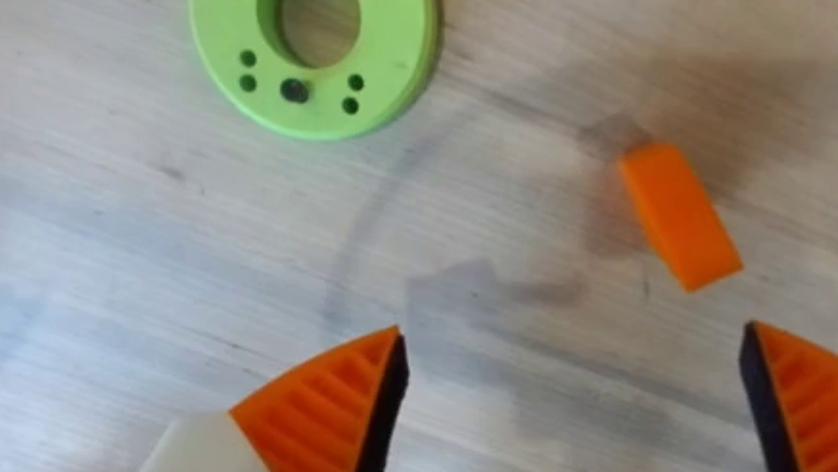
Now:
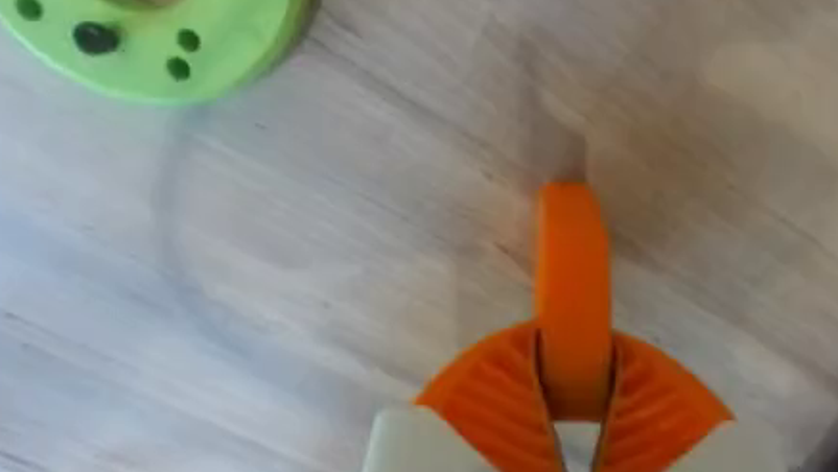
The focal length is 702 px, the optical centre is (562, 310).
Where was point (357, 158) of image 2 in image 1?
[484, 160]
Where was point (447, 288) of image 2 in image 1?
[572, 261]
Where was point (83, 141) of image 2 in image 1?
[280, 188]
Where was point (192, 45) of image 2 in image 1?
[358, 85]
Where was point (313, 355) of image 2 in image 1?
[470, 342]
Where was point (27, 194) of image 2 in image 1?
[243, 239]
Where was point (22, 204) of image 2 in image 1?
[240, 248]
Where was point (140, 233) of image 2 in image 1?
[326, 256]
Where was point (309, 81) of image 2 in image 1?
[440, 105]
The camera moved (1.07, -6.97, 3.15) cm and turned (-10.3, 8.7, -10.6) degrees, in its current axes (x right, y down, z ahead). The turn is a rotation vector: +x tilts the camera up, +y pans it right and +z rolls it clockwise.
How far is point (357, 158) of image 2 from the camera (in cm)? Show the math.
In image 1: (484, 160)
Lens distortion: small
With the camera's turn undone = (484, 160) rotated by (10.3, -8.7, 10.6) degrees = (410, -8)
Disparity in y = -8 − 158 = -166 px
Pixels from centre = -8 − 310 = -318 px
Depth = (focal length × move down − pixels from centre × move ahead) / disparity = (702 × (-6.97) − (-318) × 3.15) / (-166) = (-4892.94 − (-1001.7)) / (-166) = -3891.24 / (-166) = 23.4 cm
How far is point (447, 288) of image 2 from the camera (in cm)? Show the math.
In image 1: (572, 261)
Lens distortion: small
With the camera's turn undone = (572, 261) rotated by (10.3, -8.7, 10.6) degrees = (485, 123)
Disparity in y = 123 − 288 = -165 px
Pixels from centre = 123 − 310 = -187 px
Depth = (focal length × move down − pixels from centre × move ahead) / disparity = (702 × (-6.97) − (-187) × 3.15) / (-165) = (-4892.94 − (-589.05)) / (-165) = -4303.89 / (-165) = 26.1 cm
